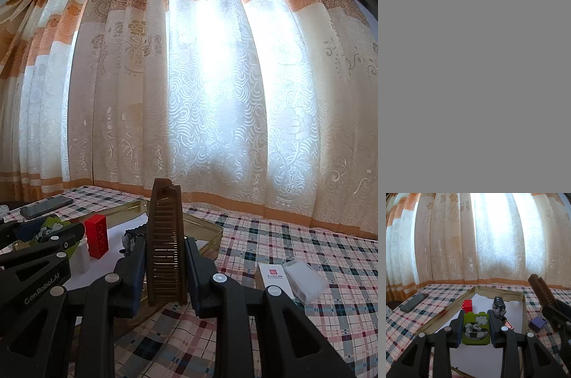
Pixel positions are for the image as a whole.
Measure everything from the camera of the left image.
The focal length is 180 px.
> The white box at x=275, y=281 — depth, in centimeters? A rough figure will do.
approximately 19 centimetres
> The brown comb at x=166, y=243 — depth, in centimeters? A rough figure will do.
approximately 11 centimetres
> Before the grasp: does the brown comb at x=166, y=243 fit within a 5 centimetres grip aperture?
yes
